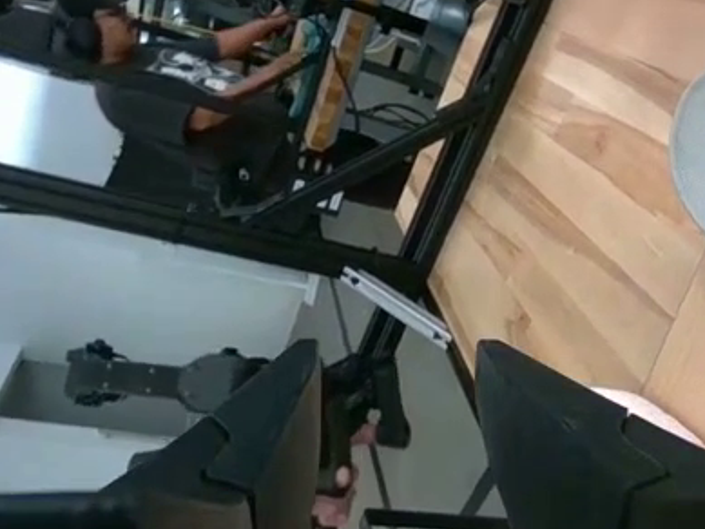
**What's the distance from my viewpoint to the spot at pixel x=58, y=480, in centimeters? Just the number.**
372.3

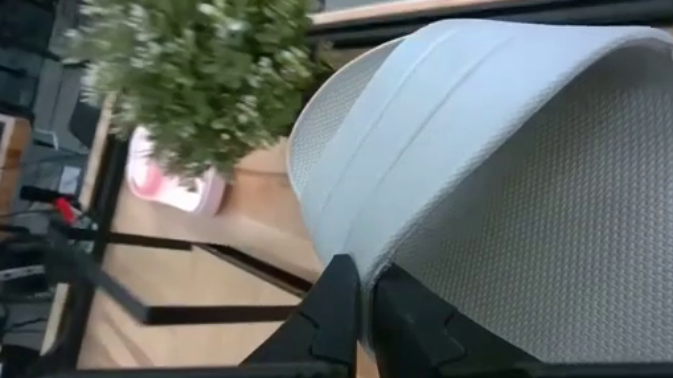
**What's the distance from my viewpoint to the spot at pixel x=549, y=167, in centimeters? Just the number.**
14.5

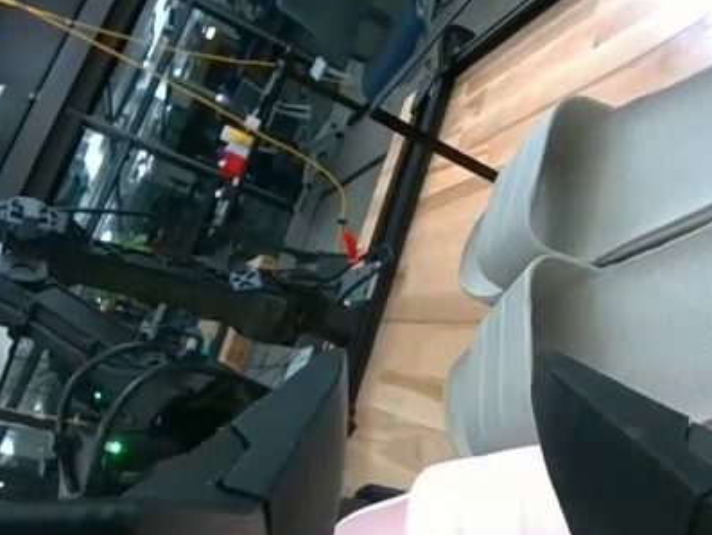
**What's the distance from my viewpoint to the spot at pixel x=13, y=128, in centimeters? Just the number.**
395.2

